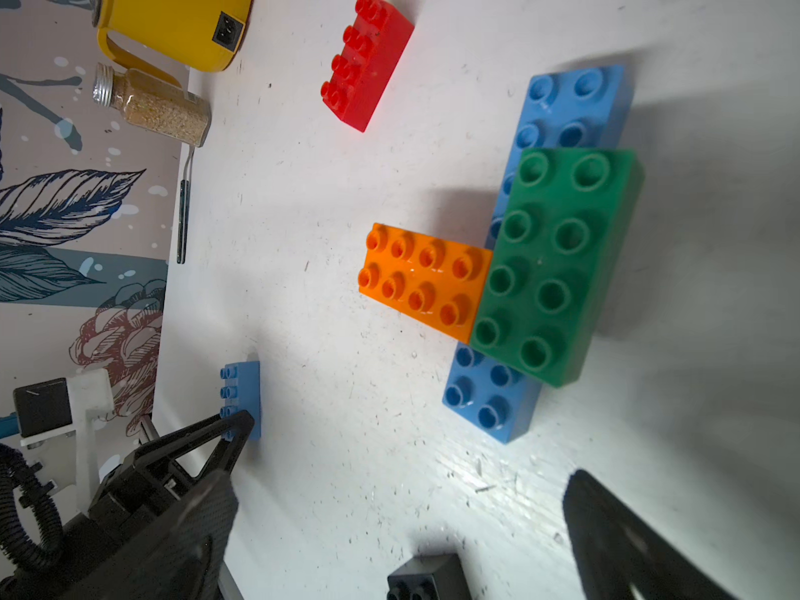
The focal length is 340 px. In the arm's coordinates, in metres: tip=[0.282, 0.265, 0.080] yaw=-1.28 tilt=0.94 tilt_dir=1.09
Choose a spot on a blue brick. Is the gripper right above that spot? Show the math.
Blue brick: pixel (489, 392)
Going straight down, the gripper lands at: (514, 442)
Gap right in the image: about 0.001 m
Gap up in the image: about 0.021 m
Image right, in the arm's axes = (cos(yaw), sin(yaw)) = (cos(-1.28), sin(-1.28)) = (0.287, -0.958)
Image up, in the arm's axes = (-sin(yaw), cos(yaw)) = (0.958, 0.287)
Move = gap right * image right + gap up * image up = 0.001 * (0.287, -0.958) + 0.021 * (0.958, 0.287) = (0.020, 0.005) m
New position = tip + move = (0.282, 0.265) + (0.020, 0.005) = (0.302, 0.270) m
Distance to move = sqrt(0.020^2 + 0.005^2) = 0.021 m
Lined up (within 0.02 m)? 0.021 >= 0.02, so no
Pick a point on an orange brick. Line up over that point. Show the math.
Orange brick: pixel (423, 273)
Going straight down, the gripper lands at: (514, 442)
Gap right in the image: about -0.015 m
Gap up in the image: about 0.064 m
Image right, in the arm's axes = (cos(yaw), sin(yaw)) = (cos(-1.28), sin(-1.28)) = (0.287, -0.958)
Image up, in the arm's axes = (-sin(yaw), cos(yaw)) = (0.958, 0.287)
Move = gap right * image right + gap up * image up = -0.015 * (0.287, -0.958) + 0.064 * (0.958, 0.287) = (0.057, 0.033) m
New position = tip + move = (0.282, 0.265) + (0.057, 0.033) = (0.339, 0.298) m
Distance to move = sqrt(0.057^2 + 0.033^2) = 0.066 m
Lined up already (within 0.02 m)? 0.066 >= 0.02, so no
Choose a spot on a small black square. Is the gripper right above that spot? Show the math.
Small black square: pixel (43, 407)
Going straight down, the gripper lands at: (514, 442)
Gap right in the image: about -0.260 m
Gap up in the image: about -0.003 m
Image right, in the arm's axes = (cos(yaw), sin(yaw)) = (cos(-1.28), sin(-1.28)) = (0.287, -0.958)
Image up, in the arm's axes = (-sin(yaw), cos(yaw)) = (0.958, 0.287)
Move = gap right * image right + gap up * image up = -0.260 * (0.287, -0.958) + (-0.003) * (0.958, 0.287) = (-0.077, 0.248) m
New position = tip + move = (0.282, 0.265) + (-0.077, 0.248) = (0.205, 0.513) m
Distance to move = sqrt((-0.077)^2 + 0.248^2) = 0.260 m
Lined up (within 0.02 m)? 0.260 >= 0.02, so no
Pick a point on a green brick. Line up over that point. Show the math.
Green brick: pixel (576, 190)
Going straight down, the gripper lands at: (514, 442)
Gap right in the image: about 0.042 m
Gap up in the image: about 0.078 m
Image right, in the arm's axes = (cos(yaw), sin(yaw)) = (cos(-1.28), sin(-1.28)) = (0.287, -0.958)
Image up, in the arm's axes = (-sin(yaw), cos(yaw)) = (0.958, 0.287)
Move = gap right * image right + gap up * image up = 0.042 * (0.287, -0.958) + 0.078 * (0.958, 0.287) = (0.087, -0.018) m
New position = tip + move = (0.282, 0.265) + (0.087, -0.018) = (0.369, 0.247) m
Distance to move = sqrt(0.087^2 + (-0.018)^2) = 0.089 m
Lined up already (within 0.02 m)? 0.089 >= 0.02, so no
